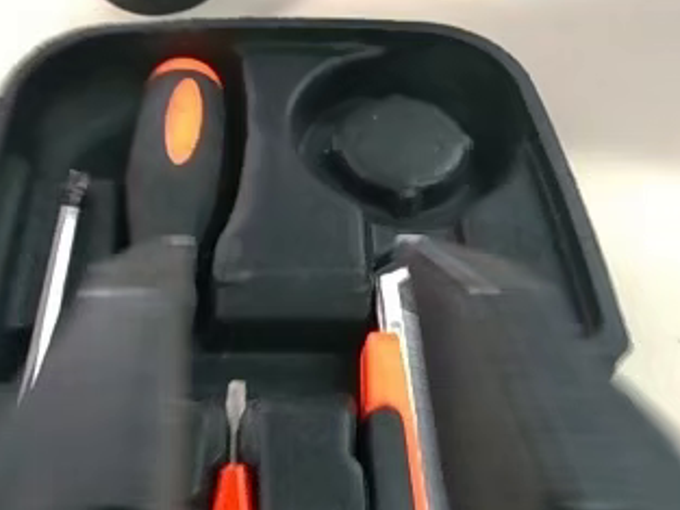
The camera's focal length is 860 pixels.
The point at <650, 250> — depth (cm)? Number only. 22.6
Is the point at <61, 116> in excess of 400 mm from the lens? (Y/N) N
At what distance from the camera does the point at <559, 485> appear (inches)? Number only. 2.5
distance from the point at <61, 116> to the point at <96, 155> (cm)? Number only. 1.7
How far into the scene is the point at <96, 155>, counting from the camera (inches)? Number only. 8.5
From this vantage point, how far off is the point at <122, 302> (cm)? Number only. 7.7
